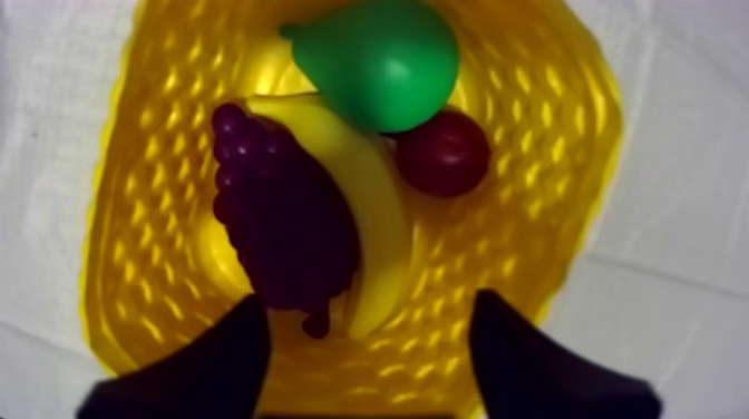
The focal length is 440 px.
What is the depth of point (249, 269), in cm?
19.9
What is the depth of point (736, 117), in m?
0.26
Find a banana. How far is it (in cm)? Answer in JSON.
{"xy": [357, 201], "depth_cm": 20.4}
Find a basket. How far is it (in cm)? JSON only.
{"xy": [536, 223], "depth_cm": 18.5}
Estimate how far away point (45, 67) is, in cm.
19.3
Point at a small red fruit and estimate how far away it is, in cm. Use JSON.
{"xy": [445, 152], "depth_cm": 19.9}
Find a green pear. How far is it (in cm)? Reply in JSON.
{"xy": [385, 62], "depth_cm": 16.6}
